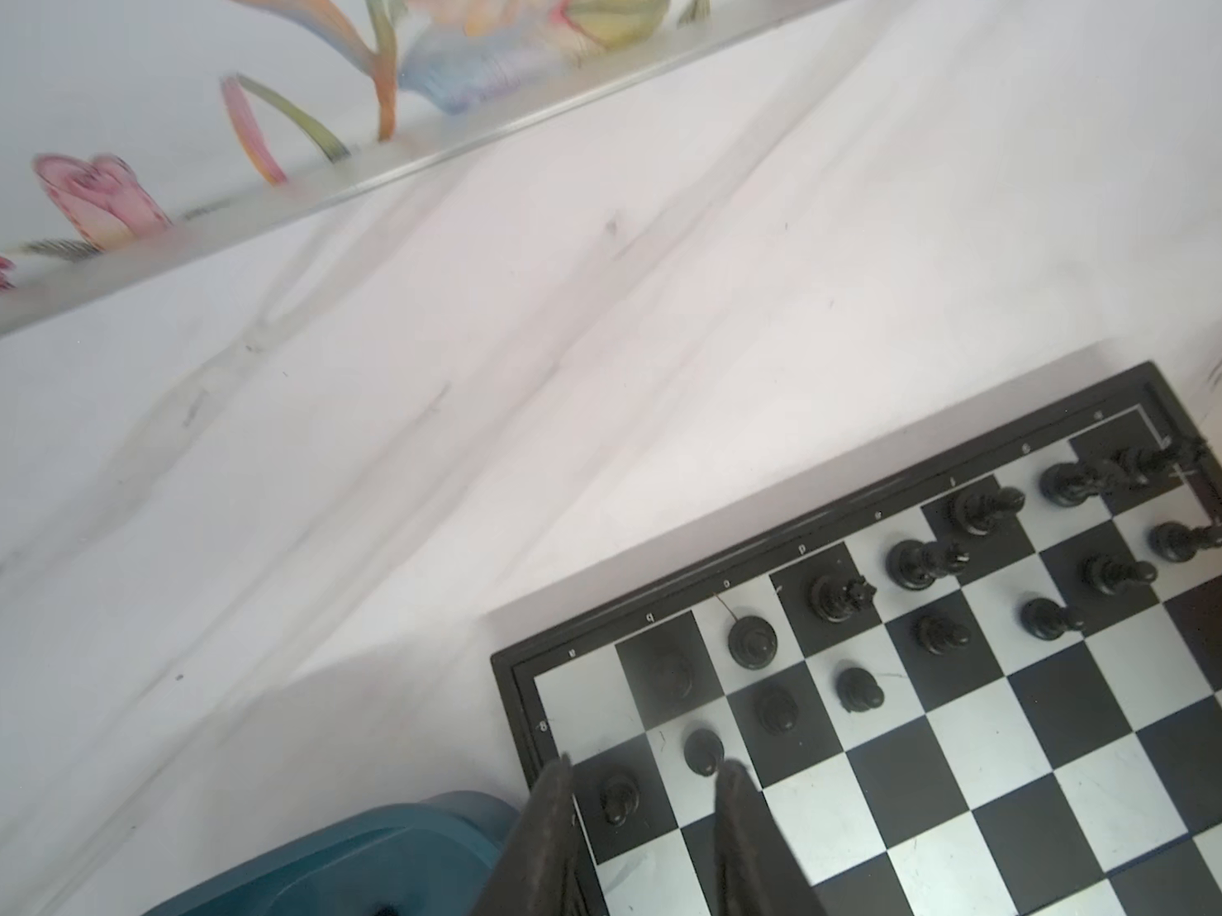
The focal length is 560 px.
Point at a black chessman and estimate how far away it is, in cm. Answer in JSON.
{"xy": [980, 507], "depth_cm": 22.7}
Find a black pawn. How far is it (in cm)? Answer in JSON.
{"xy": [1178, 542], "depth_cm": 22.3}
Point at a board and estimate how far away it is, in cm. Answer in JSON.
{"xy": [1140, 799], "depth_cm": 21.2}
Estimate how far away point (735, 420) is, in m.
0.274
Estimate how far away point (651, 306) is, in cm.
29.1
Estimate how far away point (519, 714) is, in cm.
23.0
